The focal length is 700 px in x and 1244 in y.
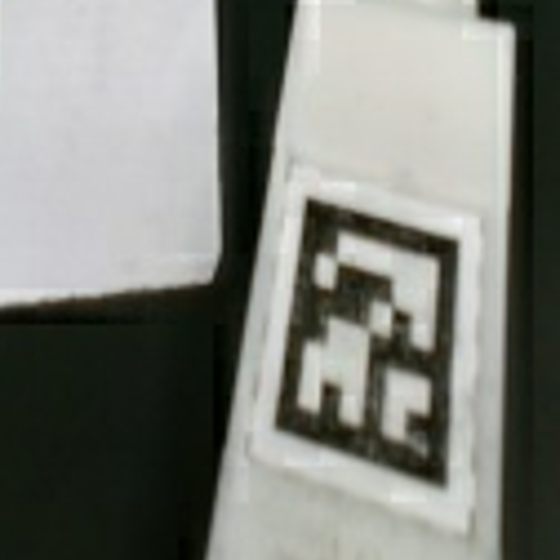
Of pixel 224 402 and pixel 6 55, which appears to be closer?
pixel 224 402

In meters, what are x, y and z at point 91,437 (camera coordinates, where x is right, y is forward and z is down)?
(-0.031, 0.113, 0.014)

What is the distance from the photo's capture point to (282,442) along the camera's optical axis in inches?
3.13

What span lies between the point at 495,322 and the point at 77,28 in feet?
0.31

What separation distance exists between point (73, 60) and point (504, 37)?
0.08 m

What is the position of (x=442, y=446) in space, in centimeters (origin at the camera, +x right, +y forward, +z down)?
(1.8, 7.9, 1.0)

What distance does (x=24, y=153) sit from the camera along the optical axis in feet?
0.43

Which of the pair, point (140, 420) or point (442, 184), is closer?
point (442, 184)

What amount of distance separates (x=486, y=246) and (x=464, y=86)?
0.048 feet

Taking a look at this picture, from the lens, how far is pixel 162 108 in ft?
0.45

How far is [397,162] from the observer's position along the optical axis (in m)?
0.09

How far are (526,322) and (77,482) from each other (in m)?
0.08

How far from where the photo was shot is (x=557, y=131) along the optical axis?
133mm

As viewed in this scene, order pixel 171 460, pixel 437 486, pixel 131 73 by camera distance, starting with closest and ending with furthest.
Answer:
pixel 437 486
pixel 171 460
pixel 131 73

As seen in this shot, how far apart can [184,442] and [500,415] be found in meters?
0.05

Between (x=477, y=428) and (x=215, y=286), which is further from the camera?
(x=215, y=286)

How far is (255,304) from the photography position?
0.09m

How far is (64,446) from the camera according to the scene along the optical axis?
0.371 ft

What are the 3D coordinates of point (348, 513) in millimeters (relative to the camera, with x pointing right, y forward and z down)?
(7, 77, 14)

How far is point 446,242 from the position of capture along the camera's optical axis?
8.8 cm

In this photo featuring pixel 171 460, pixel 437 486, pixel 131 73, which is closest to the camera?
pixel 437 486

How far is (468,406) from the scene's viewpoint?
0.265 feet
